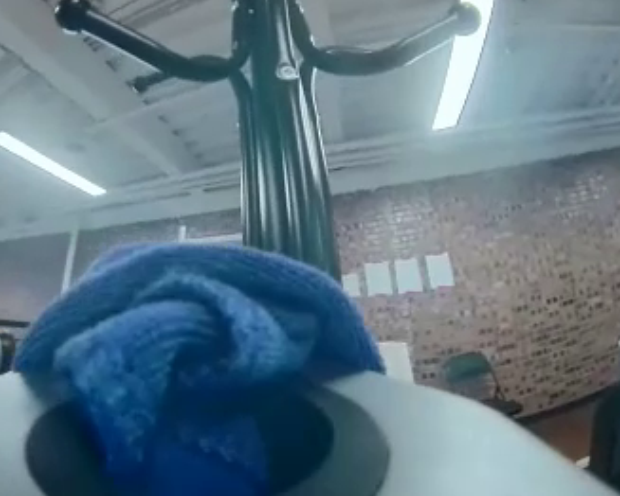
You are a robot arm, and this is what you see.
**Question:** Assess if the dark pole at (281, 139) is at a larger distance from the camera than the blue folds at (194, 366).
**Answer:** yes

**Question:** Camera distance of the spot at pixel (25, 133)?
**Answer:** ~1.8 m

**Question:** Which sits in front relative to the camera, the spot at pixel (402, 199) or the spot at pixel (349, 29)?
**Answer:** the spot at pixel (349, 29)

